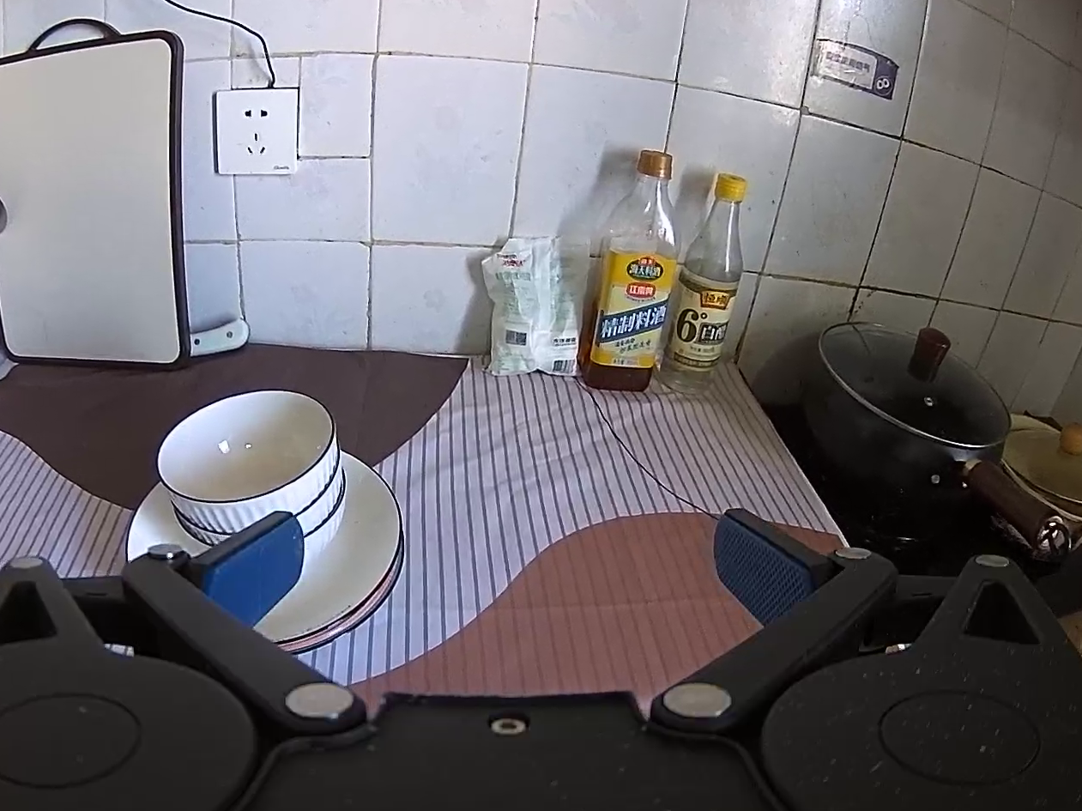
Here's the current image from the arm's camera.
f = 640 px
[request] Regardless of distance from the camera, which is larger, the white packet or the cutting board at 80,124?
a: the white packet
b: the cutting board
[reply] b
[request] Quick one: in the image, is the cutting board at 80,124 down or up from the white packet?
a: down
b: up
[reply] b
[request] Would moving the cutting board at 80,124 left or right bring it to the horizontal centre of the image?
a: right
b: left
[reply] a
[request] Against the cutting board at 80,124, is the white packet positioned right or left in this shot?
a: left
b: right
[reply] b
